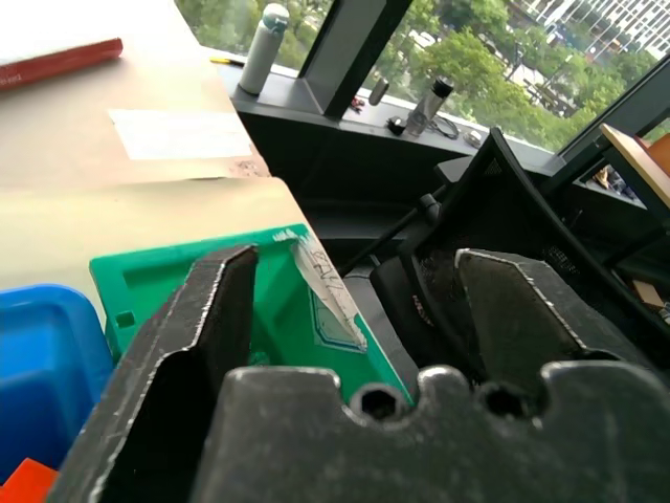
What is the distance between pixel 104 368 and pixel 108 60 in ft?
1.231

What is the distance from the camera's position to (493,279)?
8.7 cm

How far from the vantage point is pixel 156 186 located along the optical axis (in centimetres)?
35.1

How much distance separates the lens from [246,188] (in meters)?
0.409

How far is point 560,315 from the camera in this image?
0.065 m

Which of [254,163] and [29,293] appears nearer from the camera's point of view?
[29,293]

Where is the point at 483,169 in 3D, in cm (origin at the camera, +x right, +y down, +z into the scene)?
(30.0, -15.9, 80.3)

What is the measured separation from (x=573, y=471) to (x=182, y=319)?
2.19 inches

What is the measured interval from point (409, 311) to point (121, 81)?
68.8 centimetres

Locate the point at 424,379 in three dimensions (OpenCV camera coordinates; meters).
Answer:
(0.013, 0.018, 0.058)

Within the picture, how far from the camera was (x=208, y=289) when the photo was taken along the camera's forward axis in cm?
7.2

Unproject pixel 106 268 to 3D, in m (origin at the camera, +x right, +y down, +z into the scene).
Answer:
(-0.106, 0.008, 0.196)

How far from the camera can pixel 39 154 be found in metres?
0.310

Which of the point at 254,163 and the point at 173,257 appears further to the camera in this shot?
the point at 254,163

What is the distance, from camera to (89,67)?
1.320ft

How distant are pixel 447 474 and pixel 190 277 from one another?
52 mm

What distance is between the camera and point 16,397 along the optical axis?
0.600ft

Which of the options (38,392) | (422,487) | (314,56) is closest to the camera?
(422,487)

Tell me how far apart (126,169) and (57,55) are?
12.8cm

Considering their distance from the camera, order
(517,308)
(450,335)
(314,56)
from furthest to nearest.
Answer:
(314,56) → (450,335) → (517,308)

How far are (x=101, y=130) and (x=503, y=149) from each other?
0.657 metres

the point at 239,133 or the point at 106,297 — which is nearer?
the point at 106,297

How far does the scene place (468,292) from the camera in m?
0.101
